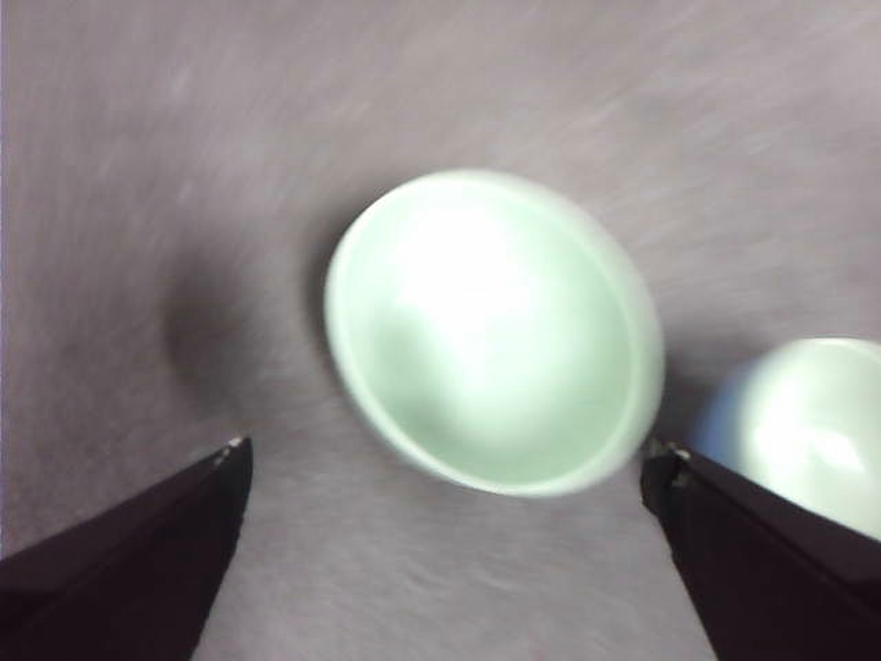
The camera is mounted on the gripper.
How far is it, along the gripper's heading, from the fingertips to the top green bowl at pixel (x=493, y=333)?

About 17.8 cm.

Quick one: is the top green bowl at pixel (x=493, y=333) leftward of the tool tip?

No.

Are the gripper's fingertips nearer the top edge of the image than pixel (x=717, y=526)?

Yes.

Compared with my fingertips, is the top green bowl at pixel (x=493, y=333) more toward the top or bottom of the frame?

Top.

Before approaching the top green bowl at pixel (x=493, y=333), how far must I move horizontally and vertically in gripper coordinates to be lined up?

2.2 cm right, 3.9 cm down.

